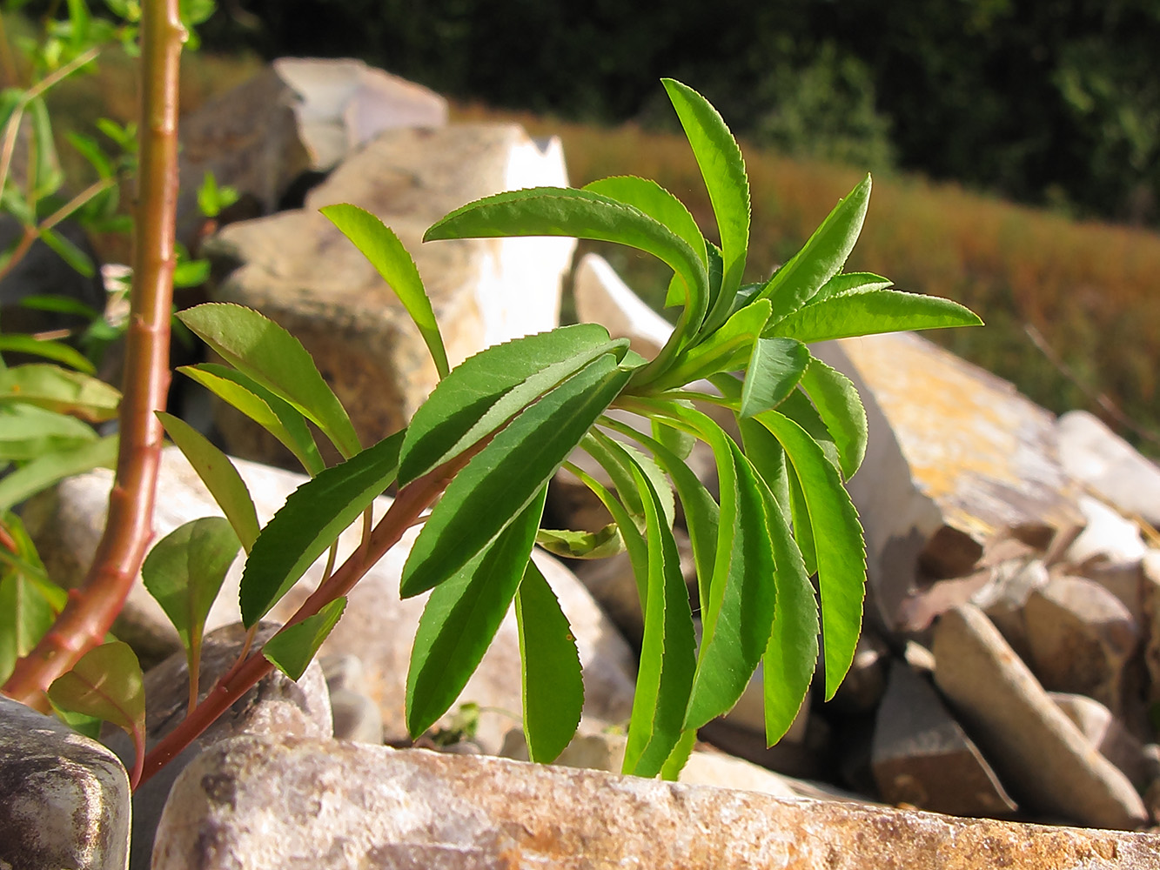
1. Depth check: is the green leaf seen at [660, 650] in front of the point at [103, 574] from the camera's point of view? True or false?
true
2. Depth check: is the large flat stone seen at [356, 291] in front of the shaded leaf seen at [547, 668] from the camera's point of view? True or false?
false
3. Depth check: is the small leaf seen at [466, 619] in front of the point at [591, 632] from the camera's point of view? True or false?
true
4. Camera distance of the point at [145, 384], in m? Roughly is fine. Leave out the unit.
0.43
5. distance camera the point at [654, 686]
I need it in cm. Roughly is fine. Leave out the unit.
33
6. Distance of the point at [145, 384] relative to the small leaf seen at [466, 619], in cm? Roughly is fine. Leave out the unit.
16
